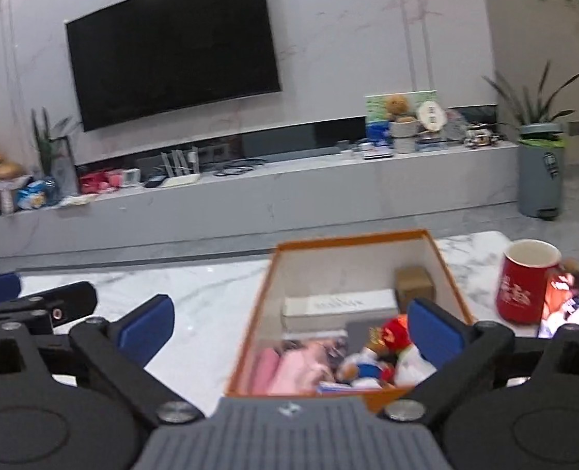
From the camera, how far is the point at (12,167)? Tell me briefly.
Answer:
Close to 2.00 meters.
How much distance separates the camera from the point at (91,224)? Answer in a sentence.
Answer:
I'd say 1.98 meters.
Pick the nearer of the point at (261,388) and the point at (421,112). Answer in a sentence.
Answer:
It's the point at (261,388).
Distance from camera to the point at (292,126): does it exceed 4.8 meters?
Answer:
no
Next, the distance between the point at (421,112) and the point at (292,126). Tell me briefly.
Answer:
Best guess: 0.67 meters.
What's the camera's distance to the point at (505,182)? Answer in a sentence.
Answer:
The point at (505,182) sits about 1.74 meters away.
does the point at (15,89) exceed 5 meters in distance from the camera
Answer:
no
